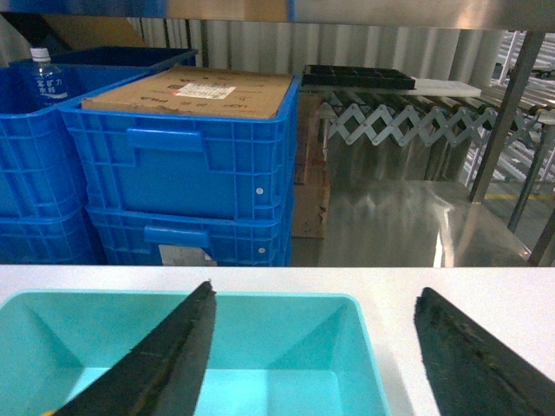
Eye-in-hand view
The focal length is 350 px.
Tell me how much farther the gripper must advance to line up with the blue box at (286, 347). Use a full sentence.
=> Looking down the gripper's axis, the fingertips are behind the blue box at (286, 347) by 16.1 cm.
